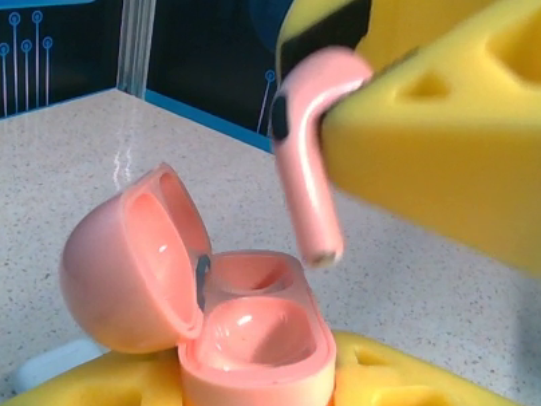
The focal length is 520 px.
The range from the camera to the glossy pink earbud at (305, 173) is 7 cm.
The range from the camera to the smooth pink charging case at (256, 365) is 7 cm.
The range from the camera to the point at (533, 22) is 6 cm.
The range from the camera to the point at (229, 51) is 81 cm.
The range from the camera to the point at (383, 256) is 59 cm.
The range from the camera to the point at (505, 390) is 46 cm.
